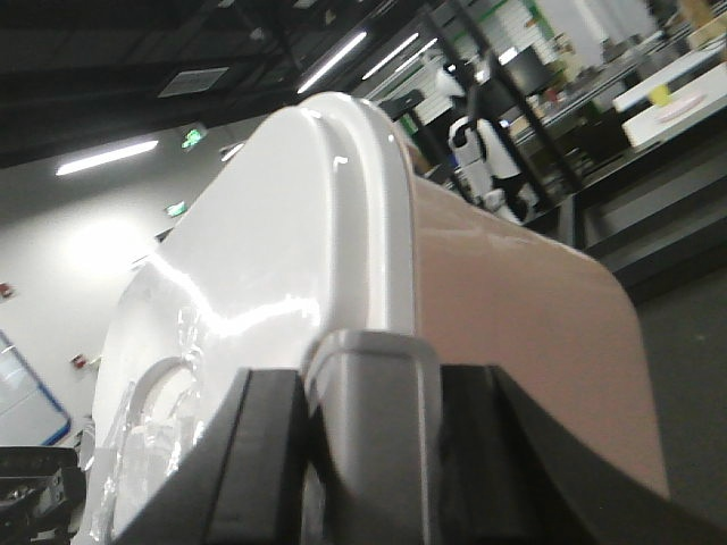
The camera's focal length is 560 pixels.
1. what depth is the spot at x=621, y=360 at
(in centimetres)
The spot at x=621, y=360 sits about 21.8 centimetres away.
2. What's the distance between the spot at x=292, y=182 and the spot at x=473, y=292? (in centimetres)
They're about 6.1 centimetres apart.
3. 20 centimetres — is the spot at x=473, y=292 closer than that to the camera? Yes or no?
Yes
